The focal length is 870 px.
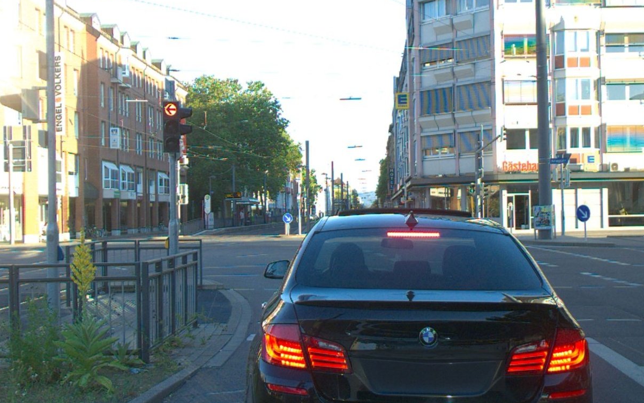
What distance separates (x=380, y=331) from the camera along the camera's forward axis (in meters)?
4.08

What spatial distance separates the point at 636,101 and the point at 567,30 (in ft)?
21.4

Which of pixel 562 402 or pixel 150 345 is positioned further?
pixel 150 345

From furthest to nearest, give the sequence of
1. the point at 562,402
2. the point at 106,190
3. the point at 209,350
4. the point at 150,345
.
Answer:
the point at 106,190
the point at 209,350
the point at 150,345
the point at 562,402

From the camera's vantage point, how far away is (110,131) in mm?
78465

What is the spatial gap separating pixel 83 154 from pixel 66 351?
65.7m

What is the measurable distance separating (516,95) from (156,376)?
52.2 m

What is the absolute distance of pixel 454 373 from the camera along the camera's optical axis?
12.8 ft

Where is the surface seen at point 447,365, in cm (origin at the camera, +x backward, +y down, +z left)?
(-390, 71, -57)

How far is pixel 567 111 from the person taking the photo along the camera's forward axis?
5690cm

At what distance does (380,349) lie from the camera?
3995mm

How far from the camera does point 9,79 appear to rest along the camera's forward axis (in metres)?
60.2

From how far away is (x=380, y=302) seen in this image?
399 cm

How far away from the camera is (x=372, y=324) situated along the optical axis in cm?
391

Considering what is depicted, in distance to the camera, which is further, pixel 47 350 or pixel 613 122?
pixel 613 122

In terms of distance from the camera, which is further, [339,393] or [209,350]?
[209,350]

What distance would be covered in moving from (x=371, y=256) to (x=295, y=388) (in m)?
0.80

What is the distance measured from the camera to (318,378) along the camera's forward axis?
3921mm

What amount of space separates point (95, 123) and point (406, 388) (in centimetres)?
7515

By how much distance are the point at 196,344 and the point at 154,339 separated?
955 millimetres

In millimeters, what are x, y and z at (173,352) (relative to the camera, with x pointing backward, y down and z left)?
(-8708, 1448, 1493)

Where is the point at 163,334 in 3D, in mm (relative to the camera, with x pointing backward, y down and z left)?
(-8918, 1298, 1635)

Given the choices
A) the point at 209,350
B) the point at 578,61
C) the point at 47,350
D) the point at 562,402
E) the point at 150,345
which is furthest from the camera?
the point at 578,61
